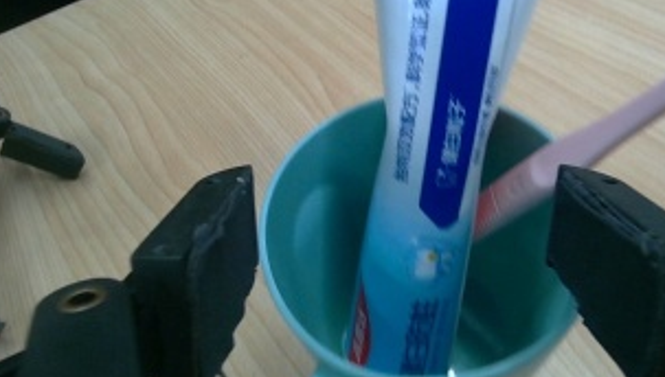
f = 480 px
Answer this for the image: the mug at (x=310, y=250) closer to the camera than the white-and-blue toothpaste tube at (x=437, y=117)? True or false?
false
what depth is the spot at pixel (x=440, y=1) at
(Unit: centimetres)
10.3
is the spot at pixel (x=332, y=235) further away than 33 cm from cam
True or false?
false
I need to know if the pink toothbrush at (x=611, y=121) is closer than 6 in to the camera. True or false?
true
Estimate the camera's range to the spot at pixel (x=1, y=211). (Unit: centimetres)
28.7
